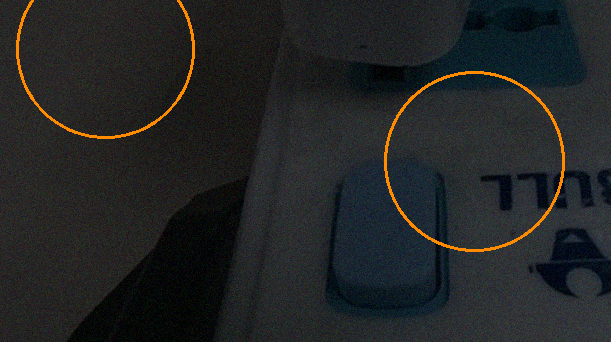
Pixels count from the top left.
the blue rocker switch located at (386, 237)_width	11 mm
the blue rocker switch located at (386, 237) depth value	66 mm
